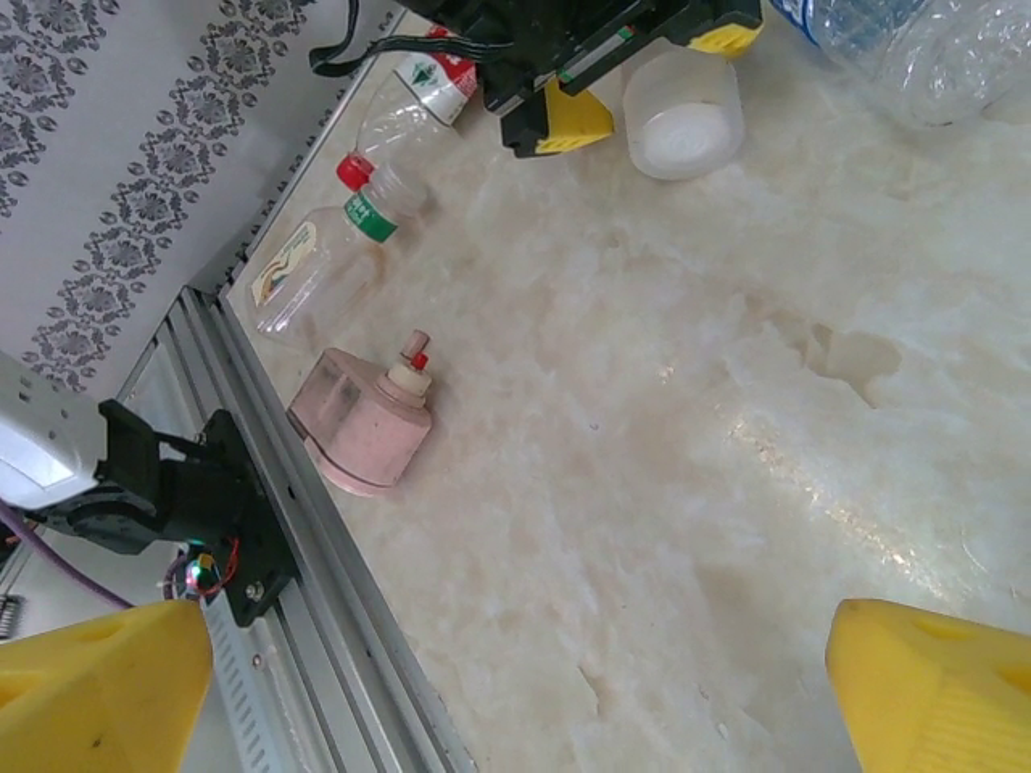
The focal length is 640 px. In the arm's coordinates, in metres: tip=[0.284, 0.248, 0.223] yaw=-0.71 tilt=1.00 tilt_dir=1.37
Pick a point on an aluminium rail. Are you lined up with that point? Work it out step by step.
Aluminium rail: at (324, 630)
Going straight down, the gripper lands at: (833, 637)
Offset right in the image ≈ -0.324 m
Offset up in the image ≈ 0.007 m
Image right, in the arm's axes = (cos(yaw), sin(yaw)) = (cos(-0.71), sin(-0.71)) = (0.758, -0.652)
Image up, in the arm's axes = (-sin(yaw), cos(yaw)) = (0.652, 0.758)
Move = offset right * image right + offset up * image up = -0.324 * (0.758, -0.652) + 0.007 * (0.652, 0.758) = (-0.241, 0.217) m
Goal = tip + move = (0.284, 0.248) + (-0.241, 0.217) = (0.043, 0.465) m
Distance to move = sqrt((-0.241)^2 + 0.217^2) = 0.324 m
Lined up (within 0.02 m)? 0.324 >= 0.02, so no
